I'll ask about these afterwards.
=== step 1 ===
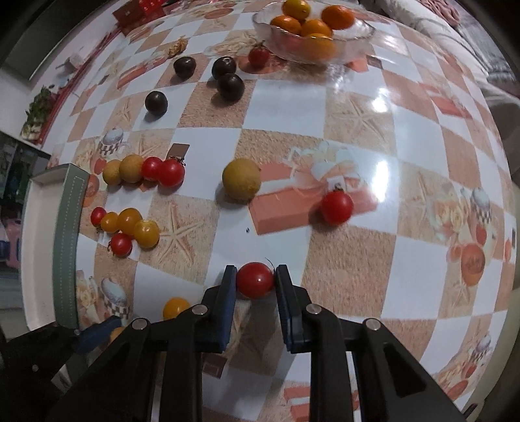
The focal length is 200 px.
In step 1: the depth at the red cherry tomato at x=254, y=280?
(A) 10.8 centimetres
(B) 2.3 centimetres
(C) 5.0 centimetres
(A)

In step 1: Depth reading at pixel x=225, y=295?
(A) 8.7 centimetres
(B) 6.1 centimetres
(A)

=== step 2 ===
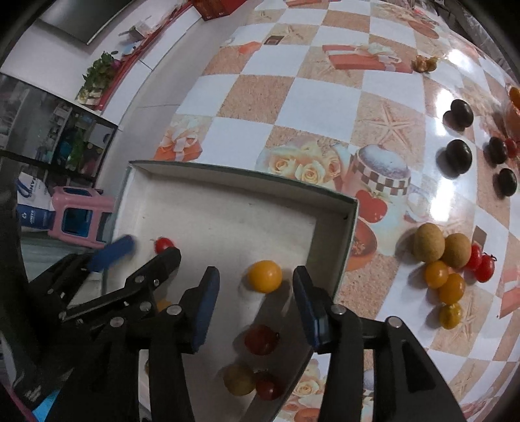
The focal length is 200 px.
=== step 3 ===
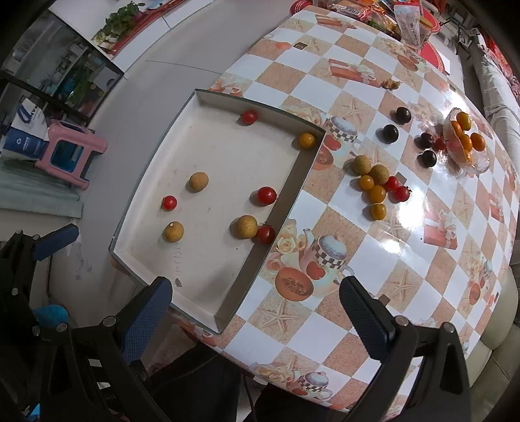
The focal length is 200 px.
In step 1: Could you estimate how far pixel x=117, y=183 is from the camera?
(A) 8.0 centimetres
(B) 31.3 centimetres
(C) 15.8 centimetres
(C)

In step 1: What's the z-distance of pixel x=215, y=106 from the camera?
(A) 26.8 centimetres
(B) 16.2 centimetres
(B)

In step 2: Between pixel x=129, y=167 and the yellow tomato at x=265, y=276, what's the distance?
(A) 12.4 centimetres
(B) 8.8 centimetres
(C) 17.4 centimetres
(C)

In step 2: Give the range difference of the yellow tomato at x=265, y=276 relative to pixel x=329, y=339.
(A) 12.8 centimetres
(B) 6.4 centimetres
(B)

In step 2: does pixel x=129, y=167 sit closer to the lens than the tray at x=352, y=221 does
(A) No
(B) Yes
(A)

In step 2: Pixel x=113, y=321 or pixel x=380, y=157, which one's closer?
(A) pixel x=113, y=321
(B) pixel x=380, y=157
(A)

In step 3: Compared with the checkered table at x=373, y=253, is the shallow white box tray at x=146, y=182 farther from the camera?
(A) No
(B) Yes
(B)

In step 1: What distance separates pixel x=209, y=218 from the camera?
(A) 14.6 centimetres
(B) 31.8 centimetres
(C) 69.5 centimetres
(A)

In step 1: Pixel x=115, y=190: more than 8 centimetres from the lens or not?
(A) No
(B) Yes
(B)

